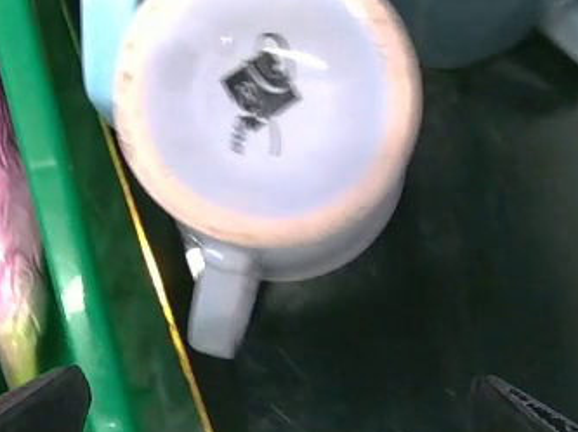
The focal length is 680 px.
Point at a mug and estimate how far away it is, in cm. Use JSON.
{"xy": [266, 73], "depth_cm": 15.5}
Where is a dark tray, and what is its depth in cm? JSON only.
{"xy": [540, 259], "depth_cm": 24.8}
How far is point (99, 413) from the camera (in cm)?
19.1
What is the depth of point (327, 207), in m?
0.151
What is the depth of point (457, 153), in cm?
24.5
